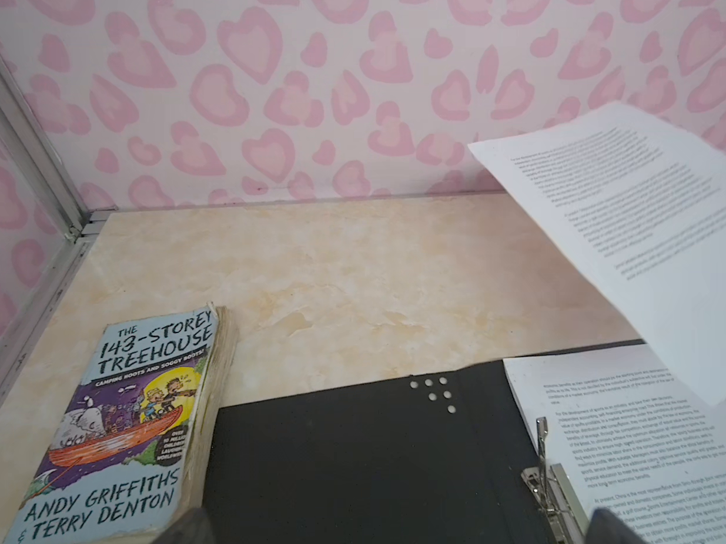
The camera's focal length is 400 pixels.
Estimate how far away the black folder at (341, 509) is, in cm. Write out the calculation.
Real span ≈ 26.4 cm
Opposite edges: (205, 509), (539, 509)
Apparent span = 539 - 205 = 334 px
Distance from the camera = focal length × real span / apparent span = 400 × 26.4 / 334 = 31.6 cm
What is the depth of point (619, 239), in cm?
35.3
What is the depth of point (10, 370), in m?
0.41
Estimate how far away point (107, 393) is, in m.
0.35
